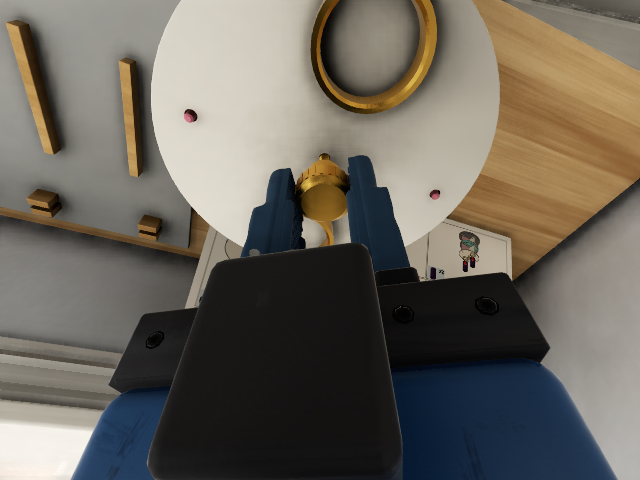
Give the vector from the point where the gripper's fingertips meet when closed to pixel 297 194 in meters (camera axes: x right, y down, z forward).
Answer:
(-0.013, 0.006, -0.012)

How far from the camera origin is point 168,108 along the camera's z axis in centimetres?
15.7

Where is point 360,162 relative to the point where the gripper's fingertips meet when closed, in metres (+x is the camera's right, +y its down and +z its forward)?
(0.016, -0.007, -0.019)

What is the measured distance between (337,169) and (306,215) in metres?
0.027

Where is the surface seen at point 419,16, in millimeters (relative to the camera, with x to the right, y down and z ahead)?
(42, -94, 128)

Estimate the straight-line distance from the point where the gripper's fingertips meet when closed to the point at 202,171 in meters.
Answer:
0.079

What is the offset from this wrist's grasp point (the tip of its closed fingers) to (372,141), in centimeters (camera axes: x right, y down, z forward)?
(2.7, -2.7, 1.4)

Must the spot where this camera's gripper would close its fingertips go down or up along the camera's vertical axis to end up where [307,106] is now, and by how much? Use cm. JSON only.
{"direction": "up", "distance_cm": 4.1}

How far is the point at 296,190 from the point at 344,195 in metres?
0.023

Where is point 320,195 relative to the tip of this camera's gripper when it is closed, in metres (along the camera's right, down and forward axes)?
(-0.002, 0.007, -0.014)

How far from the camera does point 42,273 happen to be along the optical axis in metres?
0.420

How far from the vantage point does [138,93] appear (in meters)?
0.316

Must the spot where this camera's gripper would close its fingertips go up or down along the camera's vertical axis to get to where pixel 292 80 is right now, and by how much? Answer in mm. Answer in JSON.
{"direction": "up", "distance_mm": 50}

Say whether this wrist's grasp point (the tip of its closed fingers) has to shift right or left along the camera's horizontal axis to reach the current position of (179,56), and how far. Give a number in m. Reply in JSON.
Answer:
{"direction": "left", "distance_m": 0.068}

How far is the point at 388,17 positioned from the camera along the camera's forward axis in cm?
13.1

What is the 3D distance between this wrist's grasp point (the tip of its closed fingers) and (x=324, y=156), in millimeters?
26

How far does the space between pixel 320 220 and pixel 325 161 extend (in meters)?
0.031

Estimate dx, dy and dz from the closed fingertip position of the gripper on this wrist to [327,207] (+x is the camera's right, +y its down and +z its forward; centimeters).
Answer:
(0.2, 1.2, -0.9)

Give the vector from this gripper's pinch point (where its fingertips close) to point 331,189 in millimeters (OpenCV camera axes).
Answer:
(3, 5, -16)

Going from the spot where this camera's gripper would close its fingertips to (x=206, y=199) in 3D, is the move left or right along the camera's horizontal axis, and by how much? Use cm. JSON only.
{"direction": "left", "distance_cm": 7.6}
